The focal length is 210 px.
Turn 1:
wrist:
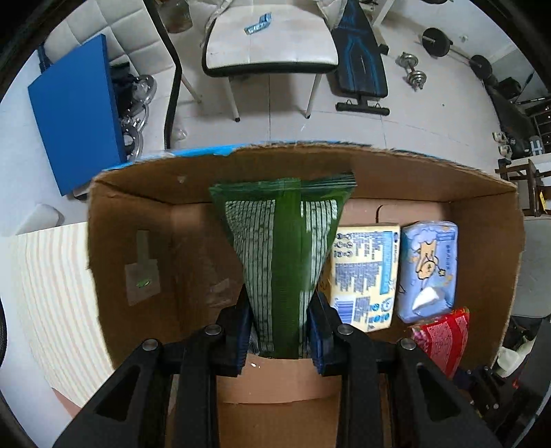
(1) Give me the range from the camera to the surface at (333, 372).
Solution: About 2.5 inches.
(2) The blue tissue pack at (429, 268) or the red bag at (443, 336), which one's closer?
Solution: The red bag.
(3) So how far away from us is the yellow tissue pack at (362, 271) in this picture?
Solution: About 5.4 inches.
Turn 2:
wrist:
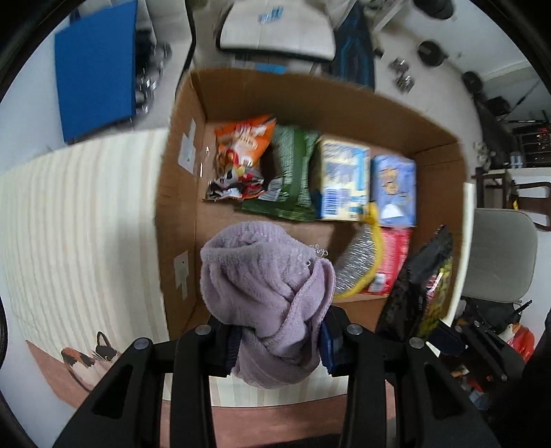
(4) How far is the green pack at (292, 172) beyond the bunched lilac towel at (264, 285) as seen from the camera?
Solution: About 5.3 inches.
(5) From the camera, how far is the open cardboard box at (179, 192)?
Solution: About 7.2 inches.
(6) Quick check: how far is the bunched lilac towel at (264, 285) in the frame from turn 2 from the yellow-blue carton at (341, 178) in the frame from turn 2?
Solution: About 6.8 inches.
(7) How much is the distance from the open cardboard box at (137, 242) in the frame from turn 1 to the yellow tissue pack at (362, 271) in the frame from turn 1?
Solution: About 6.2 inches.
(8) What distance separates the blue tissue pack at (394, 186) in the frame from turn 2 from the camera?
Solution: About 9.3 inches.
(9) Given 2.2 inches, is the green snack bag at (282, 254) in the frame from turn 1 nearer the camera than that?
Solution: No.
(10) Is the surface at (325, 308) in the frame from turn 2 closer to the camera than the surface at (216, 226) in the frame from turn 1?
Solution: Yes.
